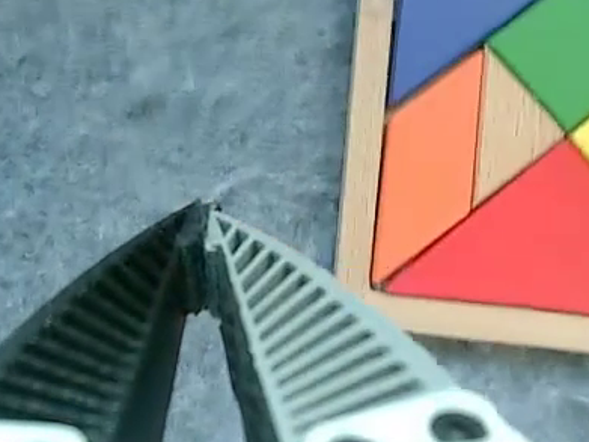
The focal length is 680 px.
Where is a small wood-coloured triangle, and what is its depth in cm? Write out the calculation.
Position in the image: (511, 135)
Endpoints: (480, 125), (564, 132)
Size in pixels = √((564 − 480)² + (132 − 125)²) = 84 px
Actual size ≈ 2.4 cm
Distance from the camera = focal length × actual size / size in pixels = 680 × 2.4 / 84 = 19.4 cm
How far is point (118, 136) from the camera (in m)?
0.212
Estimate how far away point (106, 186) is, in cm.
20.9
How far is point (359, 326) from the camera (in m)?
0.095
